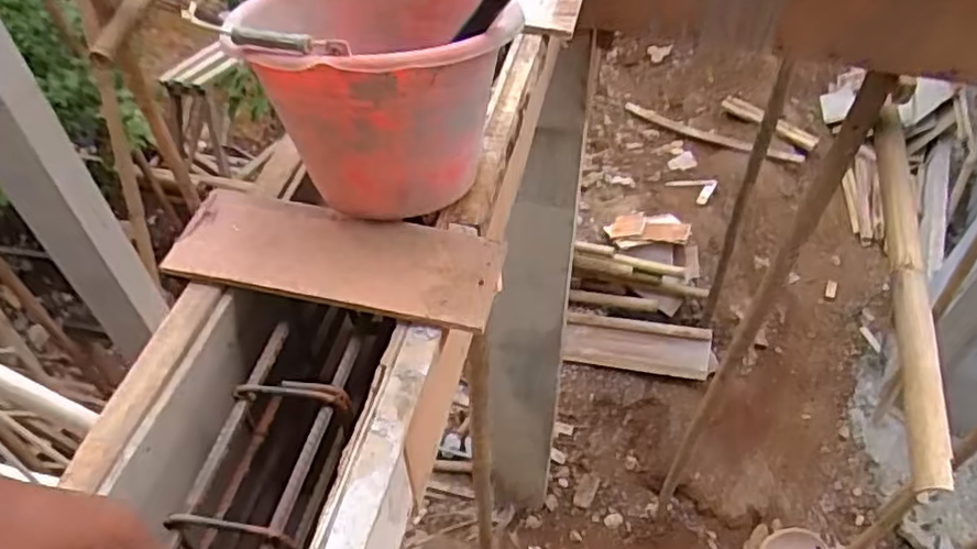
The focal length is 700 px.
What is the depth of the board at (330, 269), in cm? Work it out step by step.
Edges: (181, 233), (497, 285)
Real span ≈ 34.3 cm
Span in the image = √((497 - 181)² + (285 - 233)²) = 320 px
Distance = focal length · real span / span in the image = 700 · 34.3 / 320 = 75.0 cm
